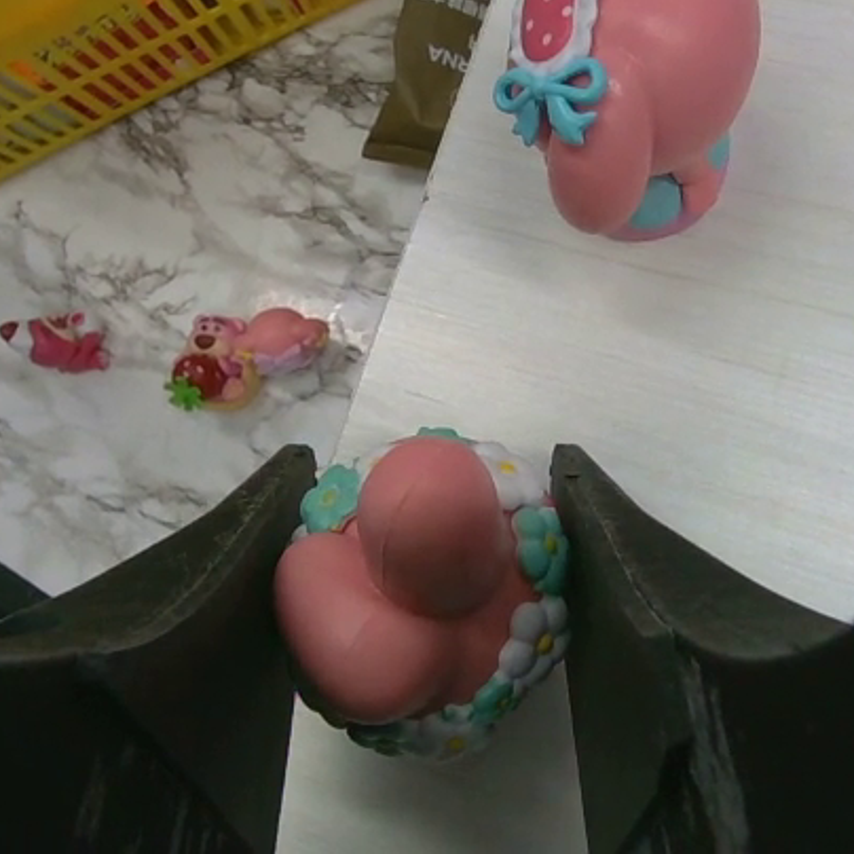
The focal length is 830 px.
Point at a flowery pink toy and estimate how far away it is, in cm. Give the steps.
Pixel: (635, 34)
Edge pixels: (515, 21), (751, 78)
Apparent size = √((751 - 515)² + (78 - 21)²) = 243 px
Actual size ≈ 3.7 cm
Distance = focal length × actual size / apparent size = 830 × 3.7 / 243 = 12.6 cm
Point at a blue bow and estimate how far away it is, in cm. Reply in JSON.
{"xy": [540, 91], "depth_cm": 11.9}
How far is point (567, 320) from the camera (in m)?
0.16
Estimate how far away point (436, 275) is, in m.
0.17
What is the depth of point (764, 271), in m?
0.16
